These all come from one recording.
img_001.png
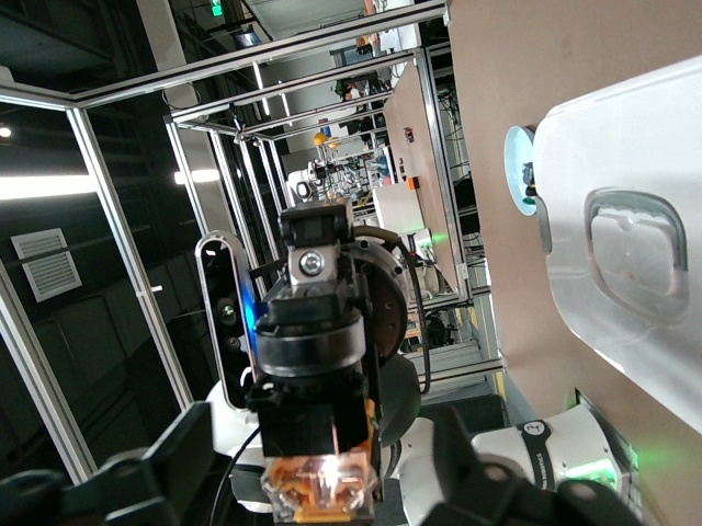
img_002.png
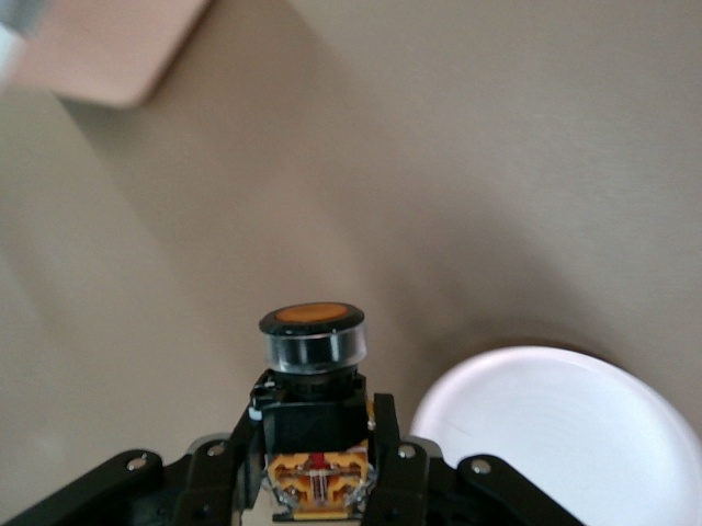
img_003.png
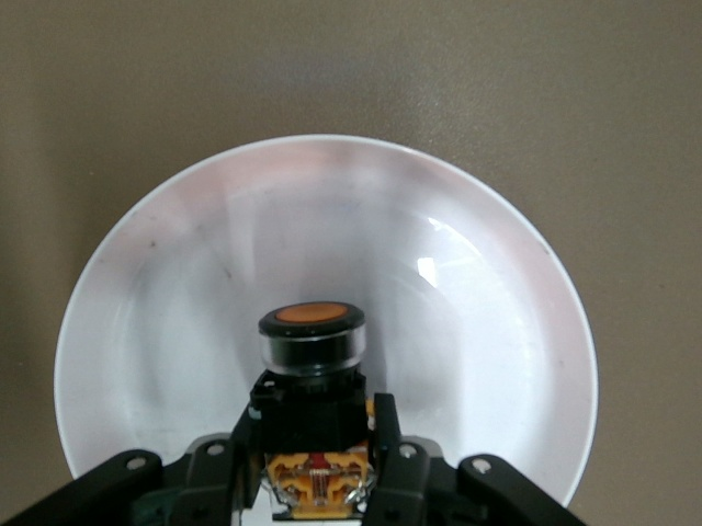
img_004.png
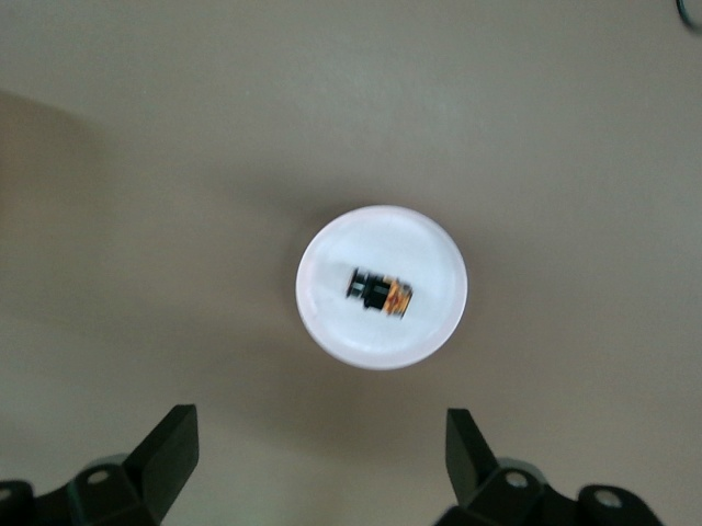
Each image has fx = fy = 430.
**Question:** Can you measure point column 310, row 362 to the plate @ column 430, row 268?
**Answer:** 18.3cm

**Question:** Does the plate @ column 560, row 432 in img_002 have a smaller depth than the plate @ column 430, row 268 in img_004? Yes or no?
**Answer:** Yes

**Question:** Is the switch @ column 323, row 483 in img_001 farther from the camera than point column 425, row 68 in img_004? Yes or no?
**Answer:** No

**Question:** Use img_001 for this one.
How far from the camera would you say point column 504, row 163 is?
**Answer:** 102.1cm

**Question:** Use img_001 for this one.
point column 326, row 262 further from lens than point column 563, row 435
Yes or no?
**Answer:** No

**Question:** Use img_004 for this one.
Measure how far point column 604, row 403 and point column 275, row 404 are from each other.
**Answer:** 39.6cm

